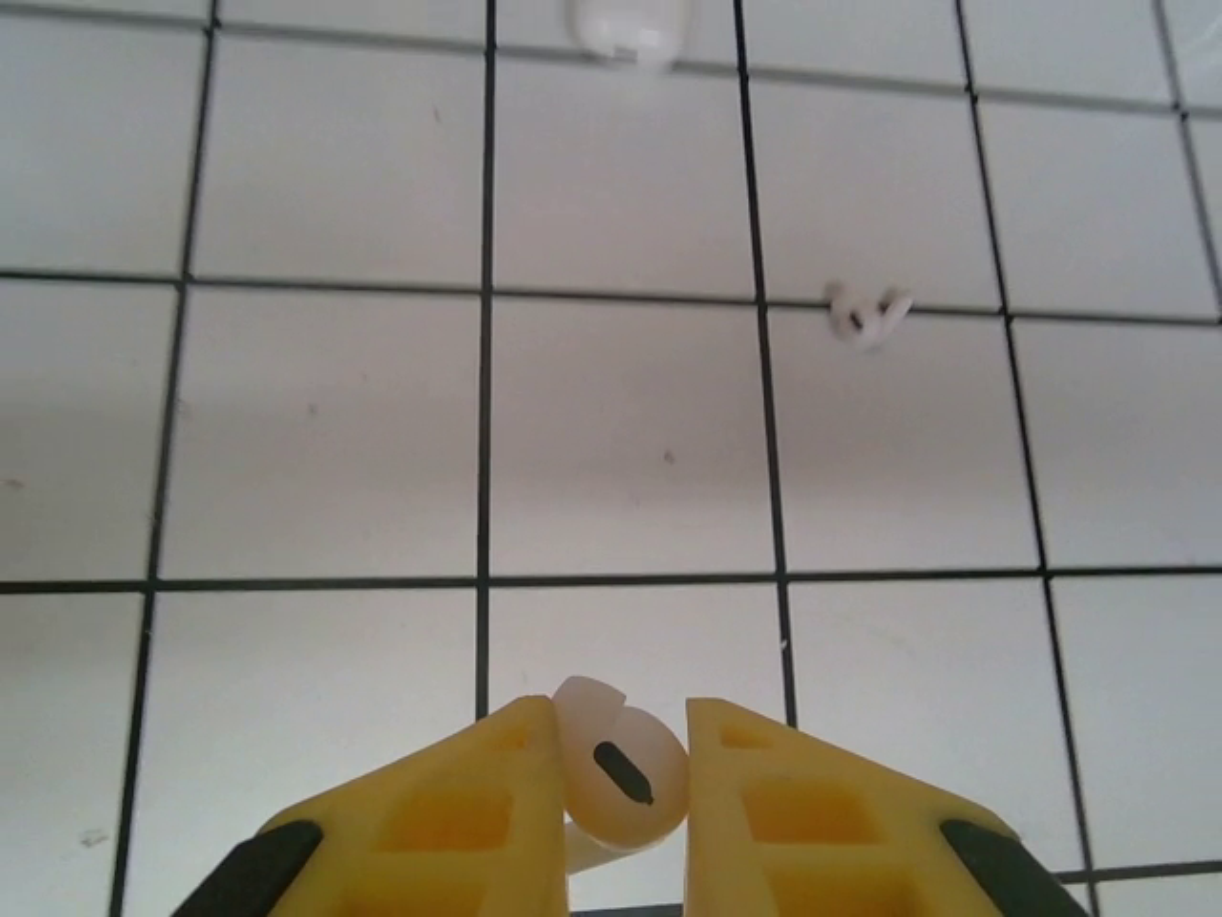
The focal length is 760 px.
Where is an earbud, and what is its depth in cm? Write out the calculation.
Location: (615, 761)
Edges: (616, 689), (629, 853)
Size in the image = √((629 − 616)² + (853 − 689)²) = 165 px
Actual size ≈ 1.9 cm
Depth = focal length × actual size ÷ size in the image = 760 × 1.9 ÷ 165 = 8.8 cm
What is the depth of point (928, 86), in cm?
31.1
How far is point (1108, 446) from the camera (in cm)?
28.6
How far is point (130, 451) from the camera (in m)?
0.234
